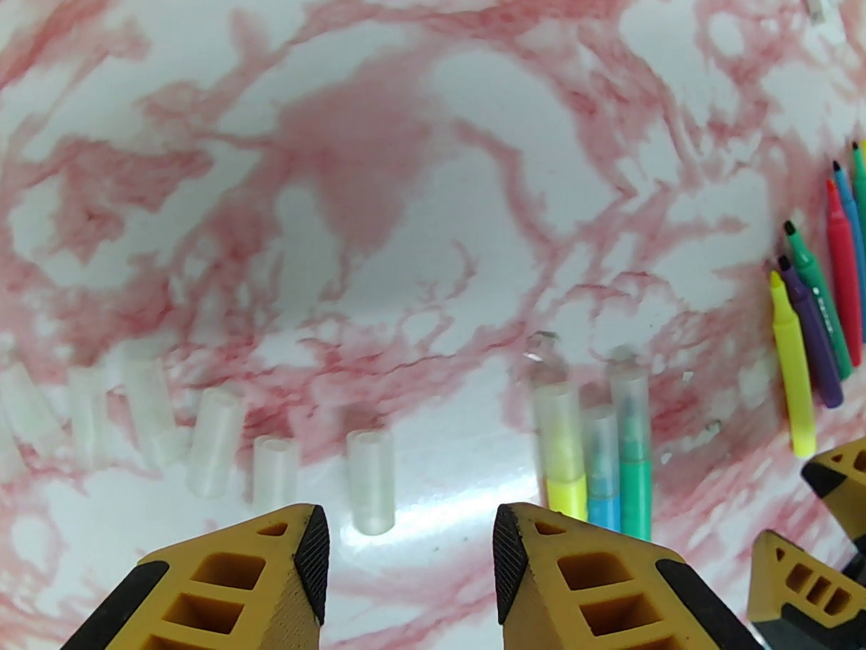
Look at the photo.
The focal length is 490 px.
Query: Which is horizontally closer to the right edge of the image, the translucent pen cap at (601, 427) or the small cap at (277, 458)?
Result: the translucent pen cap
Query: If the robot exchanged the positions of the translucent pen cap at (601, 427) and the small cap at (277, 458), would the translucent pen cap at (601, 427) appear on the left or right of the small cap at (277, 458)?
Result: left
